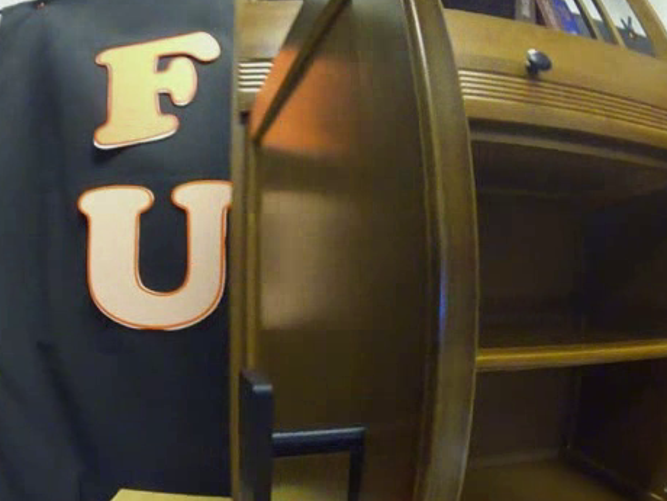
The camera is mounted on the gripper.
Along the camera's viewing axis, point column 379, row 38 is 150 millimeters out.
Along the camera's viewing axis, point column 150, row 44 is 905 millimeters out.
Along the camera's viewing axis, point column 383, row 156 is 153 millimeters out.
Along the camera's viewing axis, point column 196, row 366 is 839 millimeters out.
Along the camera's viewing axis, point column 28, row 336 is 792 millimeters out.
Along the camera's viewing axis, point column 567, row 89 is 407 millimeters out.
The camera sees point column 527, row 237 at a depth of 746 millimeters.
